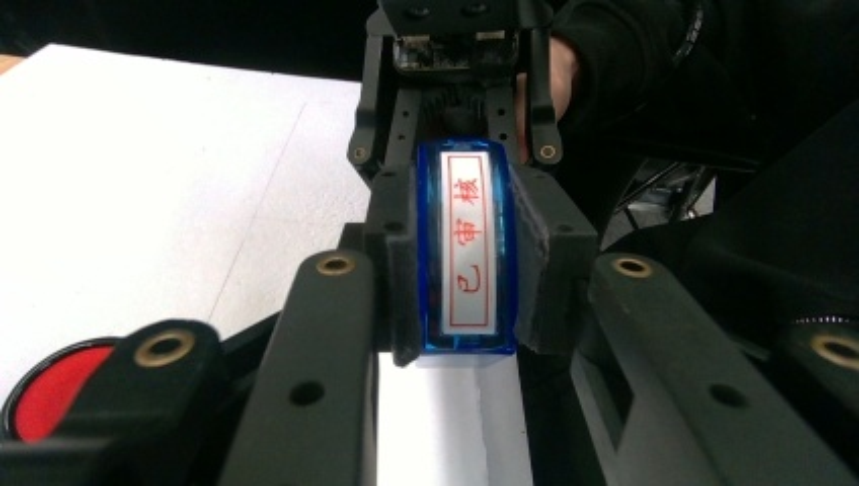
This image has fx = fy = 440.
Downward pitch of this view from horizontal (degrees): 45
